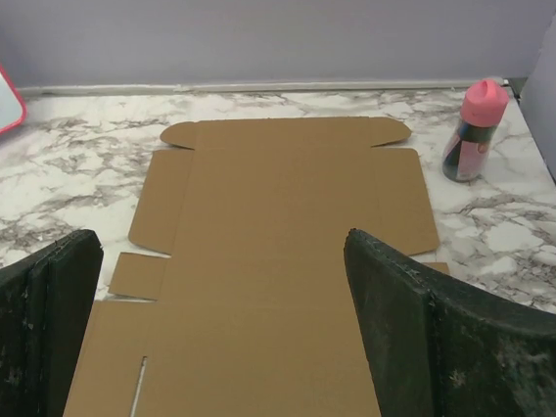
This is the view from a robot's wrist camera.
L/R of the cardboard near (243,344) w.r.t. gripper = Right.
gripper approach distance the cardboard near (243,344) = 7.2 cm.
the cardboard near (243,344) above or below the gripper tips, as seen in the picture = Below.
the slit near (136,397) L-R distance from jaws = 9.1 cm to the left.
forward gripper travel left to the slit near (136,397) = 2.4 cm.
